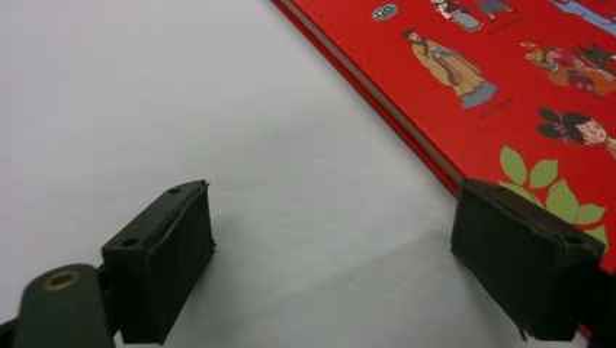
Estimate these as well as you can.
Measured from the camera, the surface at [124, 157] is 119 millimetres away.
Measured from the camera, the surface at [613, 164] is 91 millimetres away.
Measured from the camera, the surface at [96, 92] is 136 millimetres away.
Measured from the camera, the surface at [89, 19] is 159 millimetres away.
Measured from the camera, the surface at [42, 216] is 108 millimetres away.
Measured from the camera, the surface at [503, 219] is 70 millimetres away.
